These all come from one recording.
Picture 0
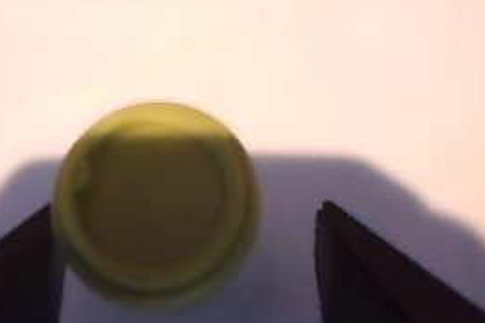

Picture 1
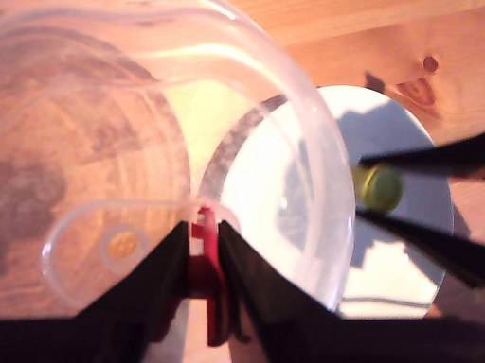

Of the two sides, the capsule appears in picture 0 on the left.
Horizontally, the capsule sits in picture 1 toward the right.
